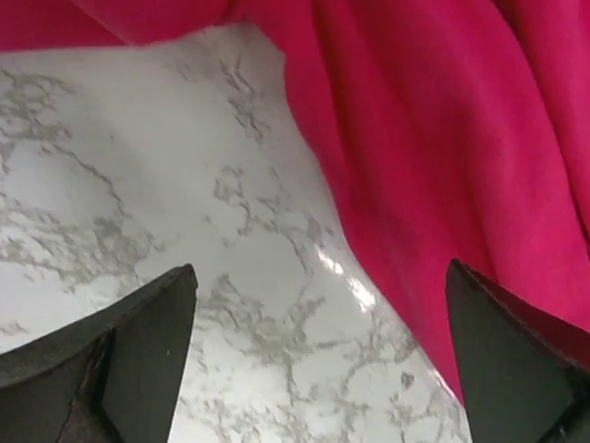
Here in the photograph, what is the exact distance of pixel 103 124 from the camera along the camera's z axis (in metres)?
0.153

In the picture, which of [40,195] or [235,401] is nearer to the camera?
[40,195]

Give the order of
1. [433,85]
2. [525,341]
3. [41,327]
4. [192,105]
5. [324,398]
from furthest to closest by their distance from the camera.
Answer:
[324,398]
[41,327]
[192,105]
[433,85]
[525,341]

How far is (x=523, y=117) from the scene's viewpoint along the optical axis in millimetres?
137

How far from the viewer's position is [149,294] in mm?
120

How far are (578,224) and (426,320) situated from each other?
5.8 centimetres

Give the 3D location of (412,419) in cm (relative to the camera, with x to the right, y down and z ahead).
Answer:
(4.8, 8.0, 20.9)

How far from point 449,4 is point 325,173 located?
5.6 centimetres

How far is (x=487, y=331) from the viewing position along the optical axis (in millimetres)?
110

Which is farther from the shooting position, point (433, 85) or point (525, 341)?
point (433, 85)

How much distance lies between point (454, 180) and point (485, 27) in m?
0.042

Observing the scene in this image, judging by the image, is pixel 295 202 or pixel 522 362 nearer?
pixel 522 362

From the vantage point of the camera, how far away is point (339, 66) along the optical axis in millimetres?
137

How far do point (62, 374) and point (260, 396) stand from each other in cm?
12.8

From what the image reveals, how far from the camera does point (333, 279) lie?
0.591 ft

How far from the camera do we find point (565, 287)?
16.6 cm

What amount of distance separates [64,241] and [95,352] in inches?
3.47

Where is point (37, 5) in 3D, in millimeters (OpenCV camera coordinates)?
(-62, -52, 126)

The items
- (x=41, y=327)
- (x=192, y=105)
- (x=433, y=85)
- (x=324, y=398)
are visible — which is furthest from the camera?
(x=324, y=398)

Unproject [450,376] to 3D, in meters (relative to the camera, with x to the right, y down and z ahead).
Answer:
(0.057, 0.057, 0.188)

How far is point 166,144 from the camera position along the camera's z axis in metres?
0.157

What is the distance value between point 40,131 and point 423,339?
141 mm

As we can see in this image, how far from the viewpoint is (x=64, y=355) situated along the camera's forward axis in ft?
0.283
